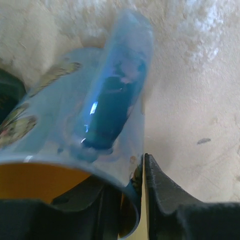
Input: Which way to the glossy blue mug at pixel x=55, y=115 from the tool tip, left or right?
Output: From what I can see, left.
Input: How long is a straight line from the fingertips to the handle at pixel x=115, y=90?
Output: It measures 0.08 metres.
